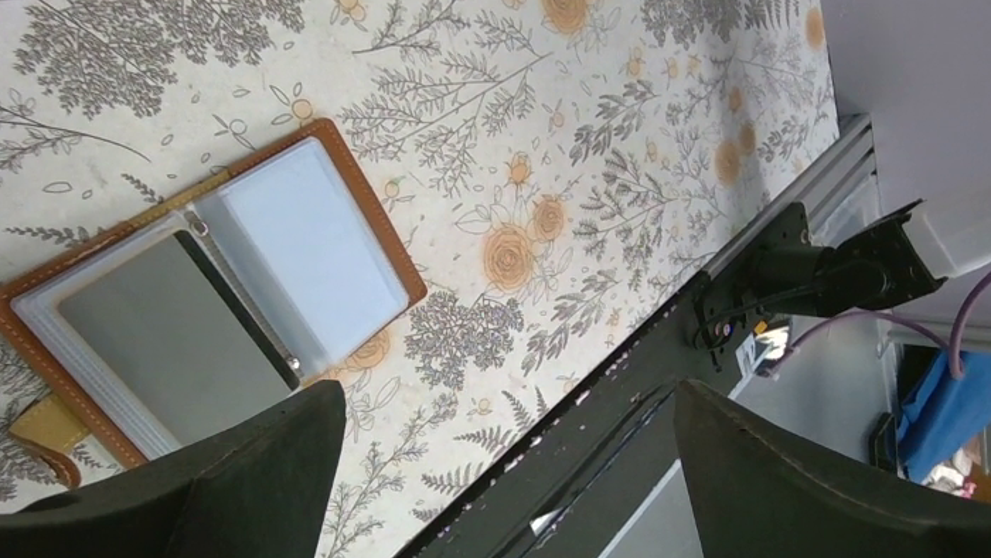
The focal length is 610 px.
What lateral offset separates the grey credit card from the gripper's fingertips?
left: 5.6 inches
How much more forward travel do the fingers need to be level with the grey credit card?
2.7 inches
